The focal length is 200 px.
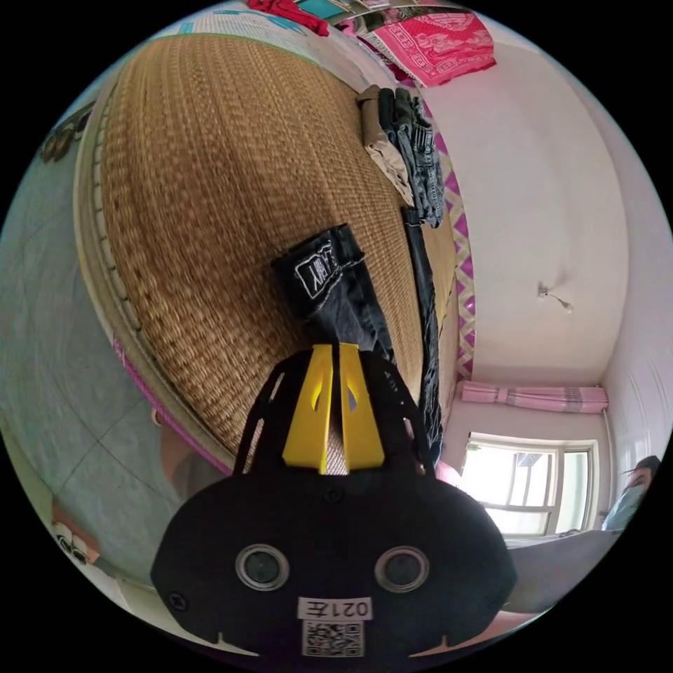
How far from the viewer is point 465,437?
1692mm

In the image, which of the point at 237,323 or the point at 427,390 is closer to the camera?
the point at 237,323

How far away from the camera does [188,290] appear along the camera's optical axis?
0.324ft

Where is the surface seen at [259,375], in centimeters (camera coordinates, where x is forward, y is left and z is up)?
(14.5, 6.2, -2.5)

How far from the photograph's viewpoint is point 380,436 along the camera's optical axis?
0.228ft

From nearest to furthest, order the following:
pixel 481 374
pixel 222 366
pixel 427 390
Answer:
pixel 222 366 → pixel 427 390 → pixel 481 374

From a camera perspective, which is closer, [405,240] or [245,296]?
[245,296]

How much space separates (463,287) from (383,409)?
2.114 m

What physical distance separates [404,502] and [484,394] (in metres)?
2.509

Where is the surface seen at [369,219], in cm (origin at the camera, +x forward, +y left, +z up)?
(28.1, -5.1, 19.8)

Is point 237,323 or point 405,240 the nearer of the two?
point 237,323

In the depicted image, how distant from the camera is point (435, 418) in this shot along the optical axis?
80.2cm

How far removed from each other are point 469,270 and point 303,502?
2121mm

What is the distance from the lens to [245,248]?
0.130m

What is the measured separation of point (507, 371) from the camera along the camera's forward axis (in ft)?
6.071

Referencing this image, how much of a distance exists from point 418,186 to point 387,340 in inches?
16.22

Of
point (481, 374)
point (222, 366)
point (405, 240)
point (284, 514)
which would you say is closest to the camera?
point (284, 514)

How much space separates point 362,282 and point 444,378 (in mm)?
1155

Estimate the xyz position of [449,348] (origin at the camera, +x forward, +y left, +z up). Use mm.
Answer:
(1249, -776, -43)

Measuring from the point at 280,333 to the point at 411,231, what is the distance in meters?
0.437

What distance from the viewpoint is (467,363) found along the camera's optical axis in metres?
2.124

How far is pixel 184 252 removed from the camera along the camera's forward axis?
0.306 feet

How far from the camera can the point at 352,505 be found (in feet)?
0.143
